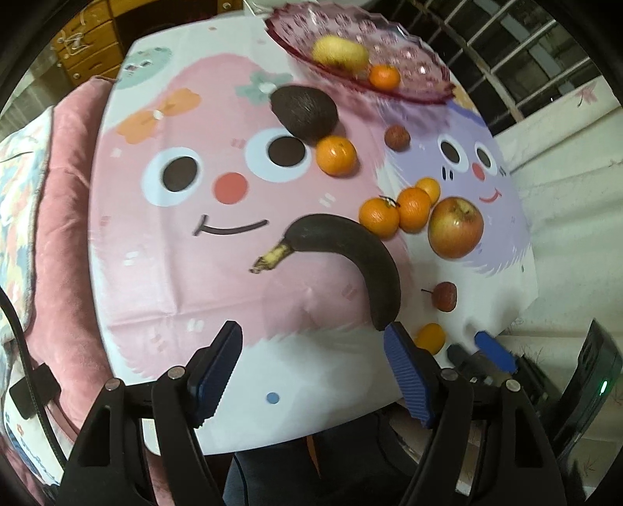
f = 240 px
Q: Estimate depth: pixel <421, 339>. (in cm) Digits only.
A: 21.8
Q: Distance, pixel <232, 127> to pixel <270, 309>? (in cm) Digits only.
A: 19.4
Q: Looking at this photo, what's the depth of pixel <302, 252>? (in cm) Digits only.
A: 21.8
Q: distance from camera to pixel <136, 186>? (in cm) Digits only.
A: 18.9
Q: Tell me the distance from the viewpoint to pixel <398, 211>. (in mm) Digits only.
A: 216
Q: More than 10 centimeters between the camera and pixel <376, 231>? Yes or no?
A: yes
